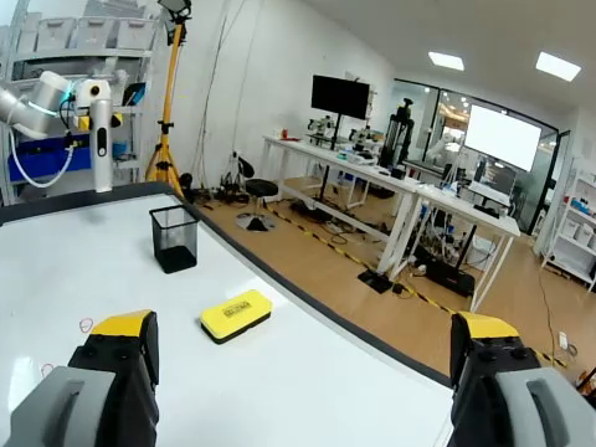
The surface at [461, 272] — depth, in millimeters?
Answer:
2046
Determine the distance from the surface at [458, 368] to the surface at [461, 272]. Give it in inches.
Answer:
97.7
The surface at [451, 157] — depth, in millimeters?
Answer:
2604
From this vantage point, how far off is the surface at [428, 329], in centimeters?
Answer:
145.0
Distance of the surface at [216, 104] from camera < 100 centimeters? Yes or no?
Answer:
no
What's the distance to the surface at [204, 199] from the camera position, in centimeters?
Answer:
266.5
